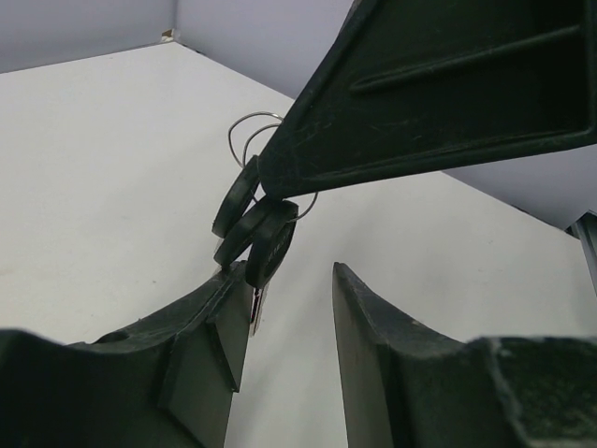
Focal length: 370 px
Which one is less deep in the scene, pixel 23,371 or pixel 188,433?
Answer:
pixel 23,371
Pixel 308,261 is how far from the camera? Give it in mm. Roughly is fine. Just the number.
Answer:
323
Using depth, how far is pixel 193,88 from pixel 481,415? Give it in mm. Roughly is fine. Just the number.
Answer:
547
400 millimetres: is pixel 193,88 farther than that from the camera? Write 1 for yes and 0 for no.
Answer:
1
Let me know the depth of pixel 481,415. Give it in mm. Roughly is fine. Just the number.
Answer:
32
